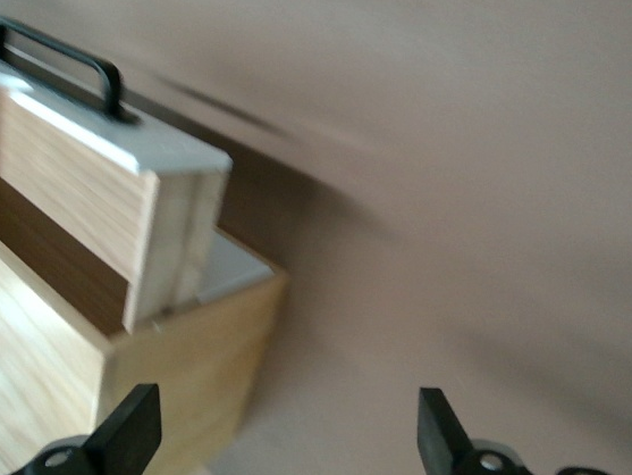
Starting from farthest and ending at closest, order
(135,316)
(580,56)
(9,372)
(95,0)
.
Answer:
(95,0) > (9,372) > (135,316) > (580,56)

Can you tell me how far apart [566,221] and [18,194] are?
58.5cm

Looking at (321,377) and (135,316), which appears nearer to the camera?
(135,316)

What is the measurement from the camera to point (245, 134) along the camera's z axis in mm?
426

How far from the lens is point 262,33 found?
0.396 meters

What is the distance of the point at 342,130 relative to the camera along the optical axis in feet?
1.202

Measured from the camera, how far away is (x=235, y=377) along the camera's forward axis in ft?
1.462

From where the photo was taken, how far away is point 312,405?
1.458 ft

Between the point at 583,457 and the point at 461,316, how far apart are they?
0.129 m

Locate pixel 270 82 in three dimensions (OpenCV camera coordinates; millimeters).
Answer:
(-41, -141, 399)

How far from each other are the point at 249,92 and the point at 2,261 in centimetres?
24.8

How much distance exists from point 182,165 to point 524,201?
232 mm

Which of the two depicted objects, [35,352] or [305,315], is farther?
[305,315]

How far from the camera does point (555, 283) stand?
0.983 feet

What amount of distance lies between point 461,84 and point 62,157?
42.5 centimetres

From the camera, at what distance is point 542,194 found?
0.293 metres

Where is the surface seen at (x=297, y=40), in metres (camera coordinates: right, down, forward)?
(-0.016, -0.169, 0.374)

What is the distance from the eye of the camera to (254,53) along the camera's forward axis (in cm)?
40.5

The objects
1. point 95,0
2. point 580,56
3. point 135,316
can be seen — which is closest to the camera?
point 580,56

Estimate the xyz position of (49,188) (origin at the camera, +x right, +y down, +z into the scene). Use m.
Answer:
(-0.307, -0.057, 0.505)

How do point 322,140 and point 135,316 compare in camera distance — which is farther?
point 322,140

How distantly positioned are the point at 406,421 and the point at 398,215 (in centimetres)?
18.4

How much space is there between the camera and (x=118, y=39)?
1.683 ft
